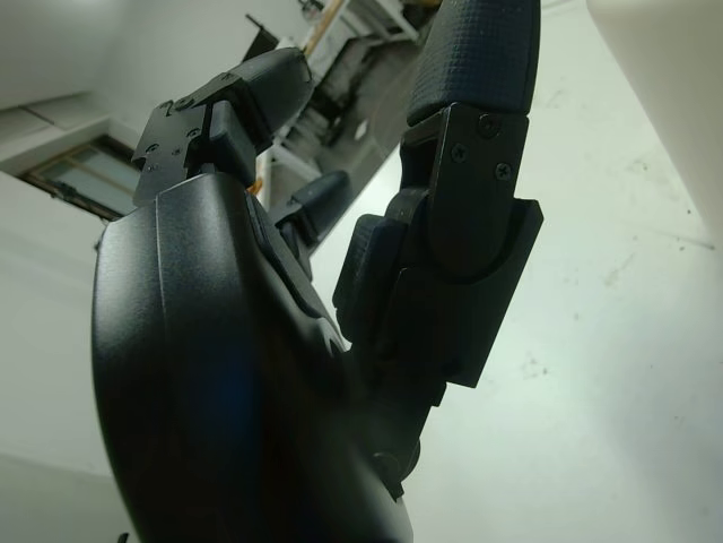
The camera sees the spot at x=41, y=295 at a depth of 2.04 m.
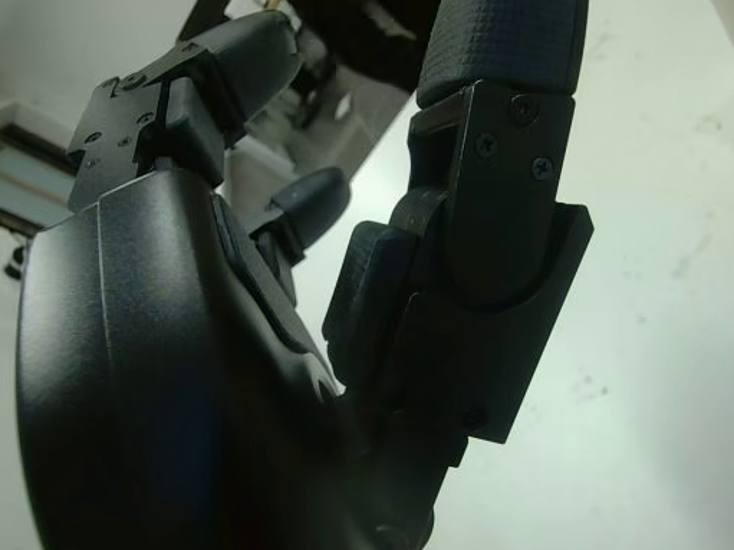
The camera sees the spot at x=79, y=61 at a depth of 3.58 m.
